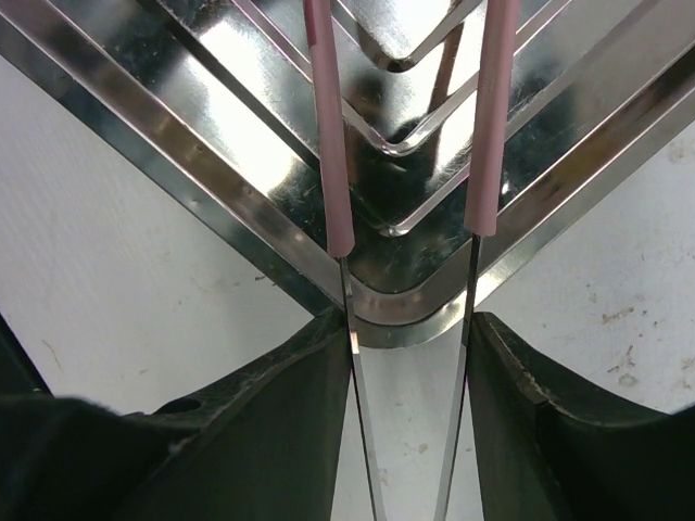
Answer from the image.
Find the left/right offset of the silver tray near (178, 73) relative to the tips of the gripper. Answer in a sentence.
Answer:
Compared with the fingertips, the silver tray near (178, 73) sits off to the side by 81 mm left.
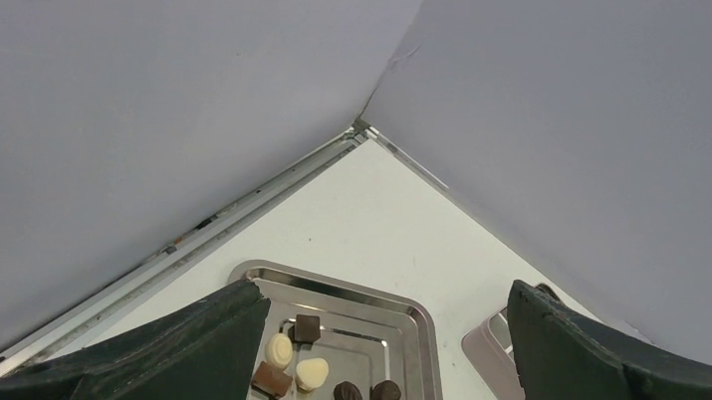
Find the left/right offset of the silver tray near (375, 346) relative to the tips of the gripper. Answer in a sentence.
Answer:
Compared with the fingertips, the silver tray near (375, 346) sits off to the side by 20 mm left.
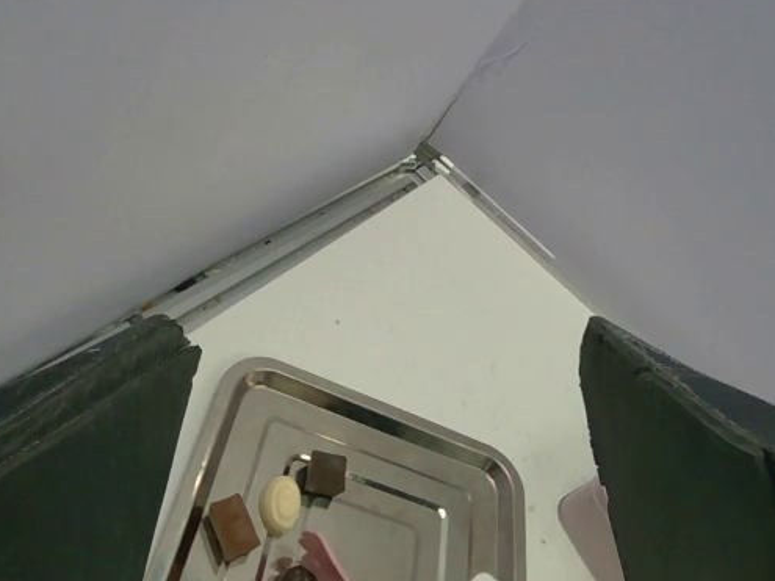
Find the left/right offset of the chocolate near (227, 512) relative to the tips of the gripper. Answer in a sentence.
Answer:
Compared with the fingertips, the chocolate near (227, 512) sits off to the side by 104 mm left.
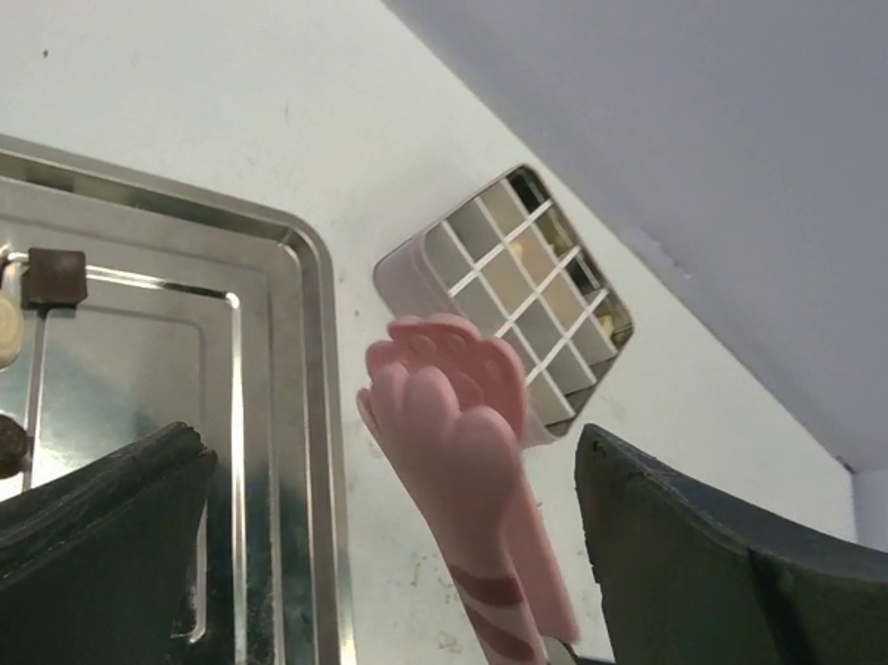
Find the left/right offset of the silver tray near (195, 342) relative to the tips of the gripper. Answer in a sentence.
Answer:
Compared with the fingertips, the silver tray near (195, 342) sits off to the side by 121 mm left.
